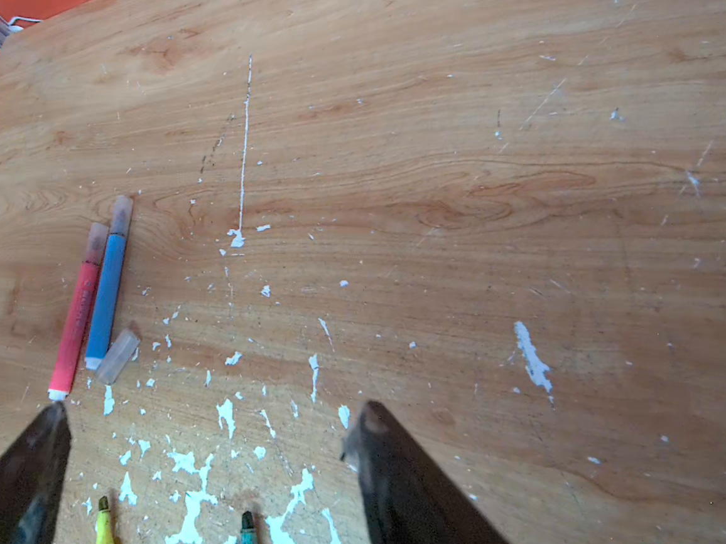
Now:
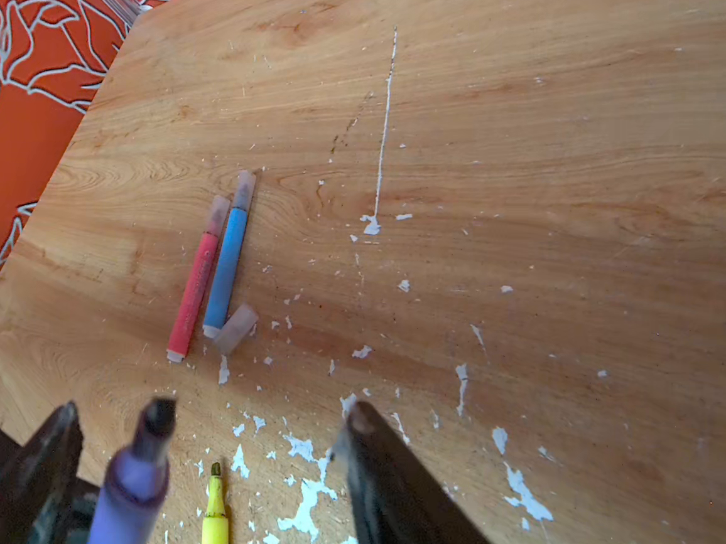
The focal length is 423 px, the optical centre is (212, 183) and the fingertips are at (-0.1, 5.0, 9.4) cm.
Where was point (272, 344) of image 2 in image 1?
[154, 365]
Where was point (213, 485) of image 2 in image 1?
[101, 520]
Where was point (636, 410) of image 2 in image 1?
[435, 370]
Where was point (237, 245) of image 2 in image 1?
[117, 271]
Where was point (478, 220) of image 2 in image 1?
[320, 225]
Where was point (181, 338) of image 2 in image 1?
[63, 375]
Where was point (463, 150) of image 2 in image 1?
[307, 164]
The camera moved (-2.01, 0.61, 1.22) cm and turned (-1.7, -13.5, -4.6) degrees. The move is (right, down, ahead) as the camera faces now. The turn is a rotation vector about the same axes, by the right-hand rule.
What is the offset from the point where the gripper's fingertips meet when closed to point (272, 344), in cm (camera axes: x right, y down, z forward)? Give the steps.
In image 1: (154, 365)
Lens distortion: small
With the camera's turn undone = (154, 365) rotated by (1.7, 13.5, 4.6) degrees = (241, 348)
Shift in x = 241 - 272 = -31 px
Pixels from centre = 241 - 212 = 29 px
Depth = (focal length * move right - pixels from centre * move ahead) / shift = (423 * (-2.01) - 29 * 1.22) / (-31) = (-850.23 - 35.38) / (-31) = -885.61 / (-31) = 28.6 cm
Right of the camera: about 4.0 cm
Down from the camera: about 10.2 cm
From the fingertips = (right, down, depth) - fingertips = (4.0, 10.2, 28.6) - (-0.1, 5.0, 9.4) = (4.1, 5.2, 19.2) cm
If I closed now, would that point be between the fingertips? no
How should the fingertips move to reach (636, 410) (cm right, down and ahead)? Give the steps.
In image 1: (435, 370)
Lens distortion: small
With the camera's turn undone = (435, 370) rotated by (1.7, 13.5, 4.6) degrees = (559, 410)
Shift in x = 559 - 636 = -77 px
Pixels from centre = 559 - 212 = 347 px
Depth = (focal length * move right - pixels from centre * move ahead) / shift = (423 * (-2.01) - 347 * 1.22) / (-77) = (-850.23 - 423.34) / (-77) = -1273.57 / (-77) = 16.5 cm
Right of the camera: about 16.6 cm
Down from the camera: about 8.3 cm
From the fingertips = (right, down, depth) - fingertips = (16.6, 8.3, 16.5) - (-0.1, 5.0, 9.4) = (16.7, 3.3, 7.1) cm
If I closed now, would that point be between the fingertips? no
